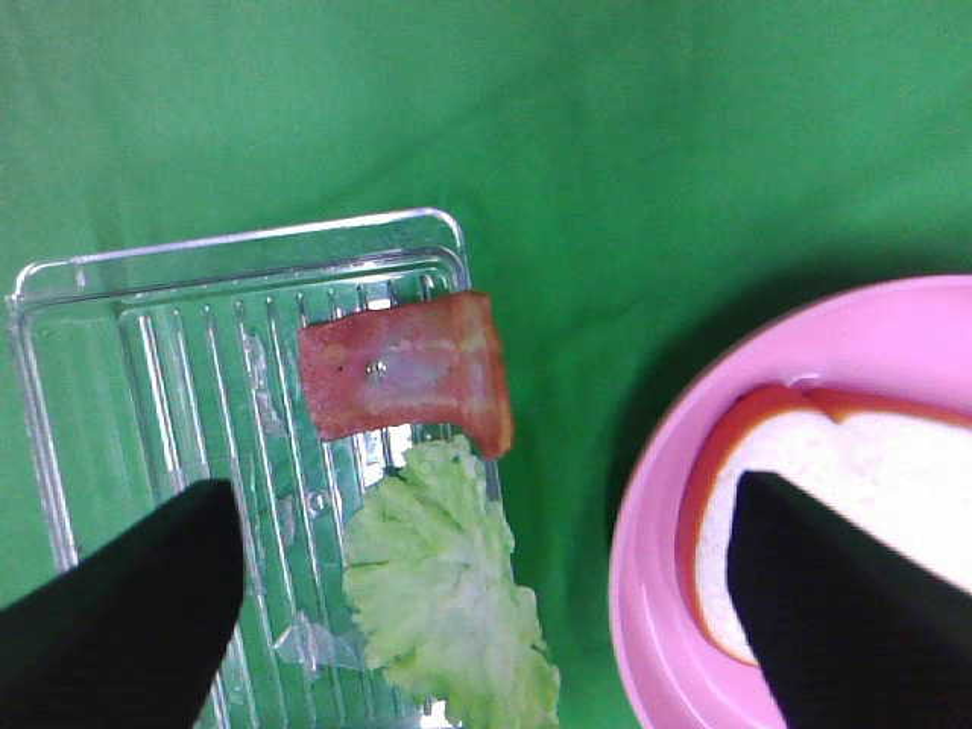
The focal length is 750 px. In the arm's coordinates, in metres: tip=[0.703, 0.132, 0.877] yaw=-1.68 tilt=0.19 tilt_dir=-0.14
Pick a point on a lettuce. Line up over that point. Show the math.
Lettuce: pixel (447, 621)
Where the gripper would land: (475, 404)
Error right in the picture ≈ -0.007 m
Error up in the picture ≈ -0.092 m
Picture right, in the arm's axes = (cos(yaw), sin(yaw)) = (cos(-1.68), sin(-1.68)) = (-0.109, -0.994)
Picture up, in the arm's axes = (-sin(yaw), cos(yaw)) = (0.994, -0.109)
Move = error right × picture right + error up × picture up = -0.007 × (-0.109, -0.994) + (-0.092) × (0.994, -0.109) = (-0.091, 0.017) m
New position = tip + move = (0.703, 0.132) + (-0.091, 0.017) = (0.612, 0.149) m
Length of the move = √((-0.091)² + 0.017²) = 0.093 m
Lined up before moving (within 0.02 m)? 0.093 ≥ 0.02, so no
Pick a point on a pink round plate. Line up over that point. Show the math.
Pink round plate: pixel (896, 337)
Where the gripper would land: (475, 404)
Error right in the picture ≈ 0.141 m
Error up in the picture ≈ 0.010 m
Picture right, in the arm's axes = (cos(yaw), sin(yaw)) = (cos(-1.68), sin(-1.68)) = (-0.109, -0.994)
Picture up, in the arm's axes = (-sin(yaw), cos(yaw)) = (0.994, -0.109)
Move = error right × picture right + error up × picture up = 0.141 × (-0.109, -0.994) + 0.010 × (0.994, -0.109) = (-0.005, -0.141) m
New position = tip + move = (0.703, 0.132) + (-0.005, -0.141) = (0.698, -0.009) m
Length of the move = √((-0.005)² + (-0.141)²) = 0.141 m
Lined up before moving (within 0.02 m)? 0.141 ≥ 0.02, so no
